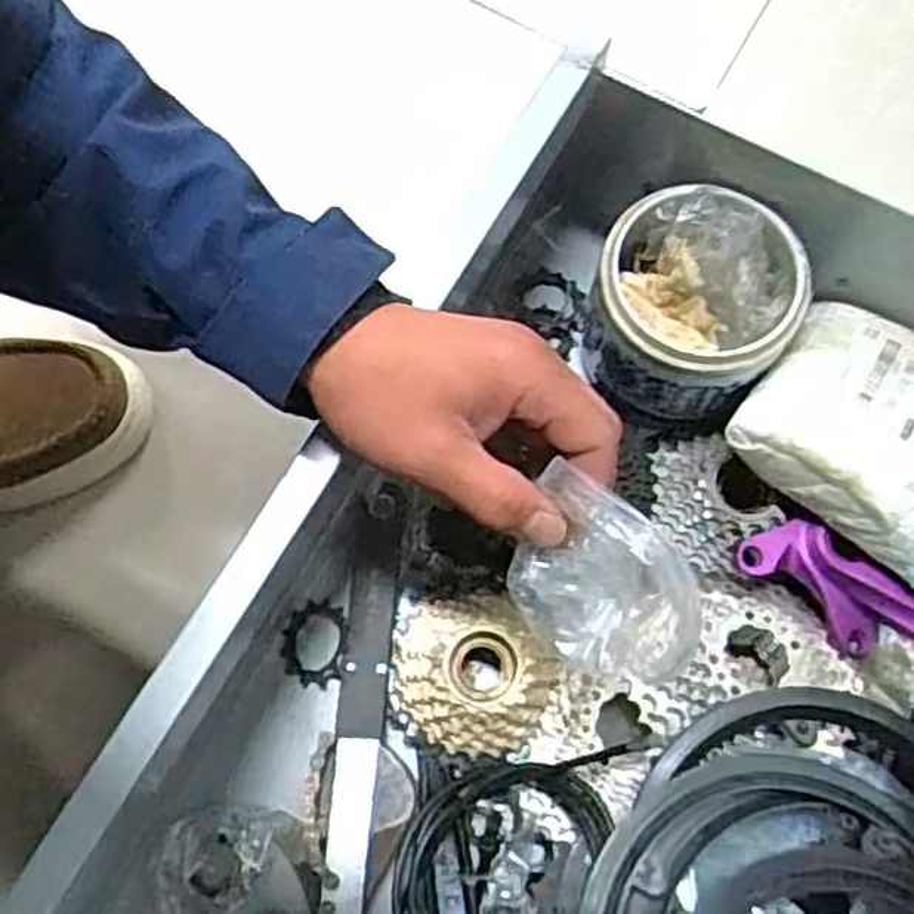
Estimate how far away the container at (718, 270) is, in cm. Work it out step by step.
Endpoints: (695, 183), (695, 423)
True span ≈ 13.9 cm
Apparent span = 423 - 183 = 240 px
Focal length ≈ 930 px
Distance from the camera = focal length * true span / apparent span = 930 * 13.9 / 240 = 53.9 cm
